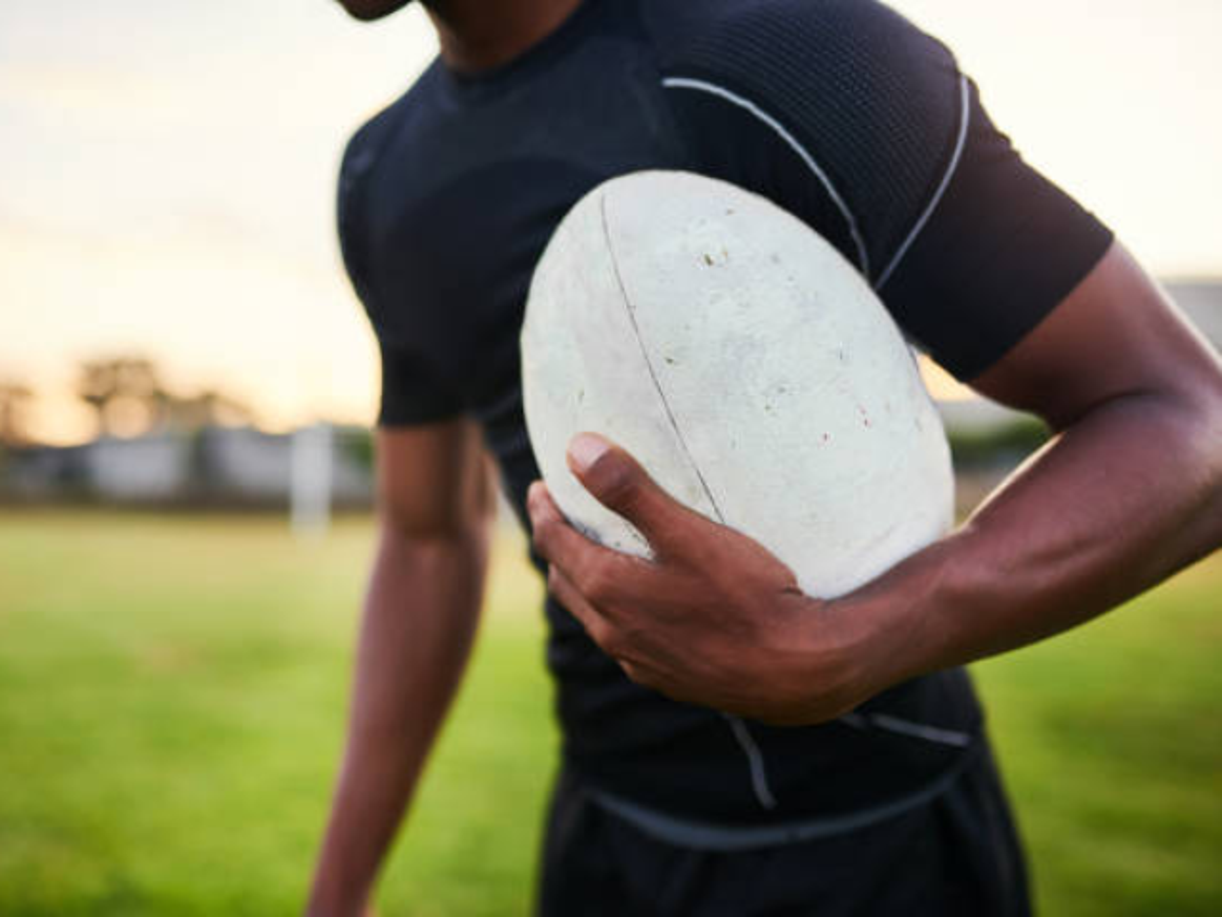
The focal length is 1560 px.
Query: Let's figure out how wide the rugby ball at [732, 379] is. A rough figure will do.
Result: 19 centimeters.
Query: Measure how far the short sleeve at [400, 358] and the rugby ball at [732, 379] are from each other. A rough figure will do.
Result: 36 centimeters.
